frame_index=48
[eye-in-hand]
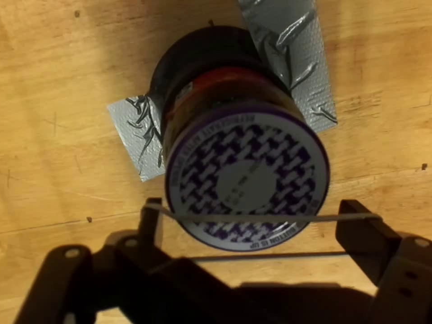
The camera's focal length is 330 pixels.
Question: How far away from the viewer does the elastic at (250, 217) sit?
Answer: ~14.5 centimetres

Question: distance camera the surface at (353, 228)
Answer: ~15.1 centimetres

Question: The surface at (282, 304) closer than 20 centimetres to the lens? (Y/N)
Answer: Y

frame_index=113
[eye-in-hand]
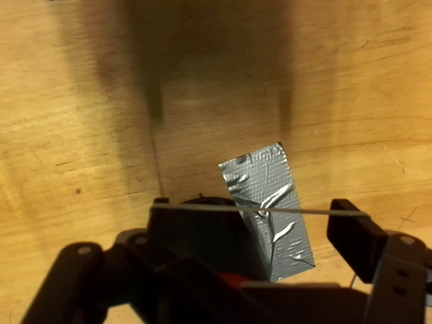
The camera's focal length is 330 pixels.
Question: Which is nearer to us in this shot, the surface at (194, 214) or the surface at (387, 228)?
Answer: the surface at (194, 214)

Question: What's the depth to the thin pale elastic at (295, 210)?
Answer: ~27.0 centimetres

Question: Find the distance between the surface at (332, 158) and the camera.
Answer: ~25.7 centimetres

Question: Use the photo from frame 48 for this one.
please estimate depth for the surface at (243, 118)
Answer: ~13.0 centimetres

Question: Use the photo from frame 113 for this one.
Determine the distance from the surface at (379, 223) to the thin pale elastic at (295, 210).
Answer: ~7.5 centimetres

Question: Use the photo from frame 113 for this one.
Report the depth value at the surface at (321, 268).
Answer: ~30.0 centimetres

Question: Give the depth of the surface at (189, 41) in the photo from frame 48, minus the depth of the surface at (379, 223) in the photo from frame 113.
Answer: -5.9 centimetres

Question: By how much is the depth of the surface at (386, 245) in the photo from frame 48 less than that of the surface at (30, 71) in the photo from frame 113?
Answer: 7.4 centimetres

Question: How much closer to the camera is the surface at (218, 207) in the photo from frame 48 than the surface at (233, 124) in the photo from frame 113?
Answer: 8.9 centimetres

